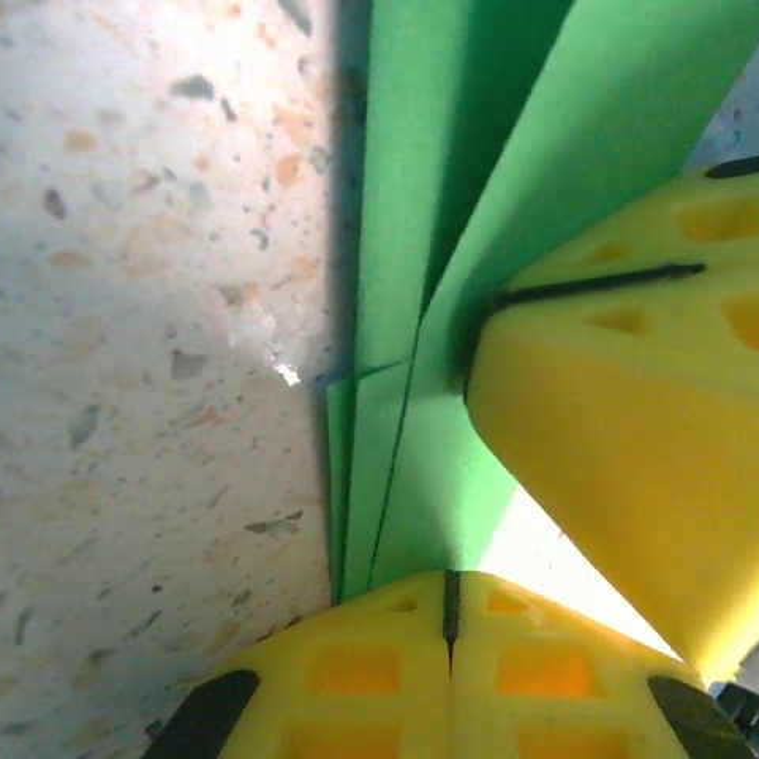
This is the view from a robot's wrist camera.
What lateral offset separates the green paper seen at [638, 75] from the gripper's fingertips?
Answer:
To be in line with the green paper seen at [638, 75], the fingertips should slide 1.9 centimetres to the right.
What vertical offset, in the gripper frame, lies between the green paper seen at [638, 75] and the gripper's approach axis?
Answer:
In the end effector frame, the vertical misalignment between the approach axis and the green paper seen at [638, 75] is 7.2 centimetres up.
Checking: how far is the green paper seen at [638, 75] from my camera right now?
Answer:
The photo places the green paper seen at [638, 75] at a depth of 6.3 centimetres.
